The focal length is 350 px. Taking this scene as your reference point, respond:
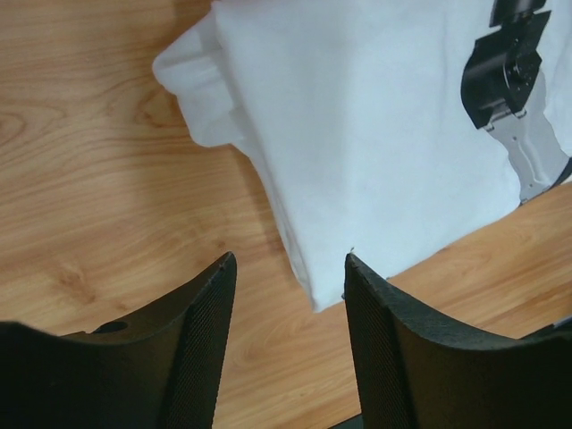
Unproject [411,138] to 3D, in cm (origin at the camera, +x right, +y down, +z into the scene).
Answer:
(6.6, -4.3, 19.1)

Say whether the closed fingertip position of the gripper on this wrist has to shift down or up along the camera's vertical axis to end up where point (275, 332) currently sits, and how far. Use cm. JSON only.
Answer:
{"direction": "down", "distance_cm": 7.6}

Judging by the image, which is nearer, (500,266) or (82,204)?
(82,204)

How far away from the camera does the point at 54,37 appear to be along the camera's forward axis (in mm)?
154

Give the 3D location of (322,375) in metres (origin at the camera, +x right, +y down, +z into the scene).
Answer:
(0.029, 0.155, 0.339)

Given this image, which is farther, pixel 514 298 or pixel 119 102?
pixel 514 298

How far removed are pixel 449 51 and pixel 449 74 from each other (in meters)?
0.012

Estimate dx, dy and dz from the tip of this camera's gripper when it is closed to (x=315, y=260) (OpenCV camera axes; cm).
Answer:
(1.5, 0.5, 5.4)

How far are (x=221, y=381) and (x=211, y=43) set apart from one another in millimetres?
260

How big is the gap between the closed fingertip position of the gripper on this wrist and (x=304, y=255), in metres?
0.051

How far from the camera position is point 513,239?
0.338 metres

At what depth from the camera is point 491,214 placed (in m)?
0.254

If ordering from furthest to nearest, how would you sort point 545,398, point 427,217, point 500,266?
point 500,266 → point 427,217 → point 545,398

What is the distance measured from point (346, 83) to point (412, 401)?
0.454 feet

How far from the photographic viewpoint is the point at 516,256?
1.155 feet

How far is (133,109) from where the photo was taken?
0.178 meters

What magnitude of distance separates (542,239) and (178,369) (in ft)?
1.300

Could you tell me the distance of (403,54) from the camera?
0.549 feet

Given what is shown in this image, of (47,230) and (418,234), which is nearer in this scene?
(47,230)

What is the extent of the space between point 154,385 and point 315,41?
0.468 ft

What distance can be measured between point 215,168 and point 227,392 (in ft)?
0.680

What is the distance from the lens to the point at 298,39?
0.148 meters

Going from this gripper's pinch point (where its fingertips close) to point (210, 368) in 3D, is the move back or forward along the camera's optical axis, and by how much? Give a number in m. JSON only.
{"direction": "back", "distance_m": 0.046}

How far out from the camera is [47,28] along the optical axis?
0.152 meters

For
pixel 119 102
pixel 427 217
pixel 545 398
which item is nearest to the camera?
pixel 545 398

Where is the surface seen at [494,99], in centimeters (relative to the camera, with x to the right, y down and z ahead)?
(11.9, -6.9, 20.2)

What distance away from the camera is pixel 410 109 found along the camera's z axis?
18.3cm
